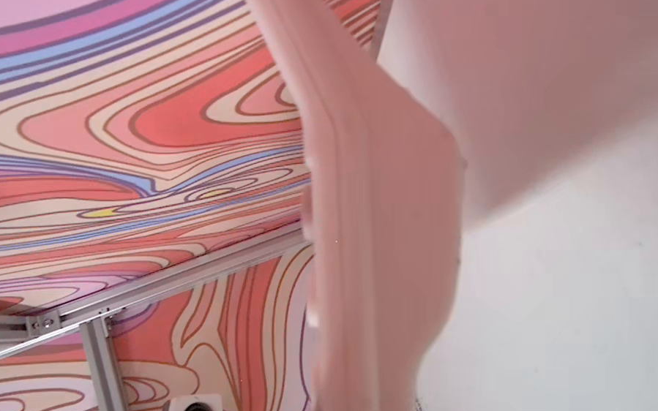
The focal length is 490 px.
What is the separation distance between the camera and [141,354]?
2.553 ft

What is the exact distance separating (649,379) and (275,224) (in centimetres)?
67.3

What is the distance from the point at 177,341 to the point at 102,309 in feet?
0.37

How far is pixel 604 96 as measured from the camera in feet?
0.34

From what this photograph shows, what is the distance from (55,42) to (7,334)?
0.56m

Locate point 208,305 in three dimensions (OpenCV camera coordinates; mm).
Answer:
(-183, 144, 797)

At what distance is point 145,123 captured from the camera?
0.35 m

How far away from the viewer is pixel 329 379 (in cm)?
8.1

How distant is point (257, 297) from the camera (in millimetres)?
802

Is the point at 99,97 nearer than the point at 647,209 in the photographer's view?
No

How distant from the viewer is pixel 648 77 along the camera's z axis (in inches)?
3.61

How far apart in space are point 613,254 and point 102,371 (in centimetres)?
77.1

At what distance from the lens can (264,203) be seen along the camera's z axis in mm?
634

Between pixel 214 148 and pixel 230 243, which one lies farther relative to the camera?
pixel 230 243

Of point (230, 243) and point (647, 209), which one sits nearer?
point (647, 209)

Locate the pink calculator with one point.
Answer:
[370,214]

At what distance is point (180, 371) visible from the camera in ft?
2.54

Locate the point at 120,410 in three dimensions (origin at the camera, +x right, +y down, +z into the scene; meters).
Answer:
(-0.289, 0.270, 0.738)
